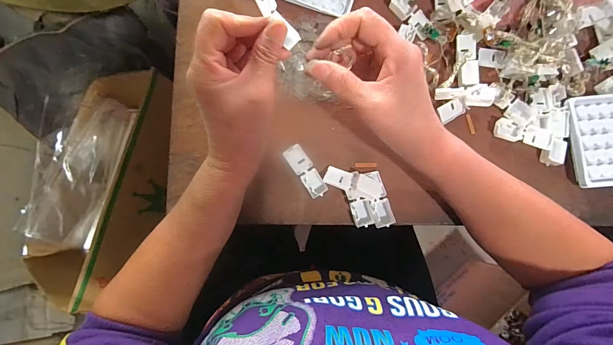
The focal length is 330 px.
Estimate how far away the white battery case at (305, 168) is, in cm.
32.4
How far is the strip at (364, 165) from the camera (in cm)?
33.5
